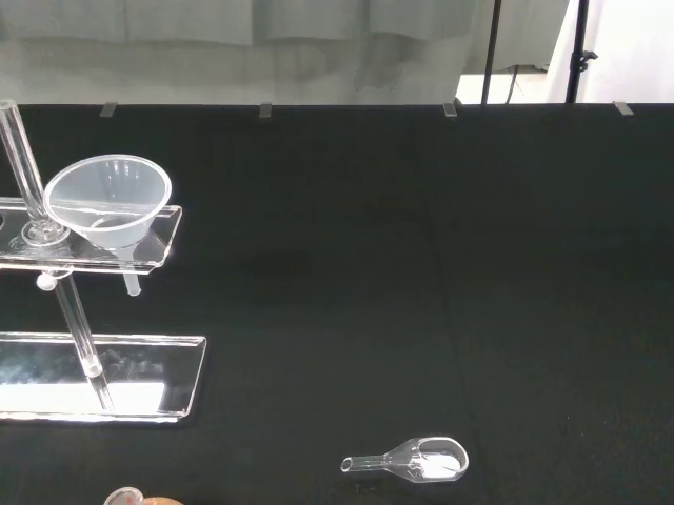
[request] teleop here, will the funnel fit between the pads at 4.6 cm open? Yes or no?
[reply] no
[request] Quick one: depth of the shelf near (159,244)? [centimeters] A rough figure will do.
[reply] 50
